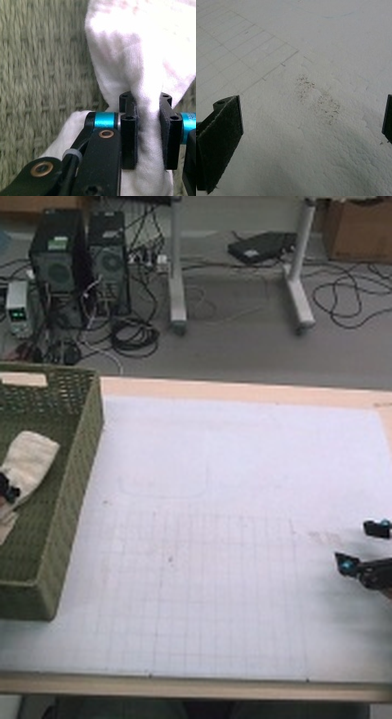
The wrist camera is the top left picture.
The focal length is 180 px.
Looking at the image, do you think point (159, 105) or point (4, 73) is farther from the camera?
point (4, 73)

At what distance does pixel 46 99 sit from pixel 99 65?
4.2cm

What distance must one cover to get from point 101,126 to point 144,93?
0.090 ft

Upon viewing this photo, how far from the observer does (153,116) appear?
8.6 cm

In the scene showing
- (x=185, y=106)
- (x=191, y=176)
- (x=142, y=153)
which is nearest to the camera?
(x=191, y=176)

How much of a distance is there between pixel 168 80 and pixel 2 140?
0.354 ft

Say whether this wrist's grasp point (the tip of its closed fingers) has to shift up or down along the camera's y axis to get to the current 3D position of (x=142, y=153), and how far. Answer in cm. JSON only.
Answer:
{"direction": "down", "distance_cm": 2.0}

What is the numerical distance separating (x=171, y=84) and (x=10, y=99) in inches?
3.95

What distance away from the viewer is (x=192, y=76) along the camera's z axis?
0.10 meters

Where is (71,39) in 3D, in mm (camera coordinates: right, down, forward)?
(-17, -39, 123)

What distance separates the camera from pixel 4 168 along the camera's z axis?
0.12 meters

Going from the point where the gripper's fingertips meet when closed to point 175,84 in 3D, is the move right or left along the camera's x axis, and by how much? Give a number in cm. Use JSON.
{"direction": "right", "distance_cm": 2.0}

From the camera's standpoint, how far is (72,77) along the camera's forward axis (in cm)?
12.1

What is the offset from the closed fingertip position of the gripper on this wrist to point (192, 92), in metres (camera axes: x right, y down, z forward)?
(0.042, -0.011, 0.013)

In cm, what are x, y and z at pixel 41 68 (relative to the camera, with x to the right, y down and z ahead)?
(-3.5, -1.9, 12.0)

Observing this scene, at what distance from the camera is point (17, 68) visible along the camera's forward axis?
12.0 centimetres

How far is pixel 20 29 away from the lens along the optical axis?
123mm

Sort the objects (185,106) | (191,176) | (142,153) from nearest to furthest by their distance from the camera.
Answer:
(191,176), (142,153), (185,106)

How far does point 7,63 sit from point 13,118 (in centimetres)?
3.4

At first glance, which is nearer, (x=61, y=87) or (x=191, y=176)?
(x=191, y=176)

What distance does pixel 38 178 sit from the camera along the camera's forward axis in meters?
0.05

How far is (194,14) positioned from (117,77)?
64 mm

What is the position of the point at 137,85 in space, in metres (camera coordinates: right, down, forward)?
(0.021, -0.007, 0.090)

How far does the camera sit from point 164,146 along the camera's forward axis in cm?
8.0

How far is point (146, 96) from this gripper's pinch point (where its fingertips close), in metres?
0.03

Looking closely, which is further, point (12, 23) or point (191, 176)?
point (12, 23)

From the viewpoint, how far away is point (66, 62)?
0.401 feet
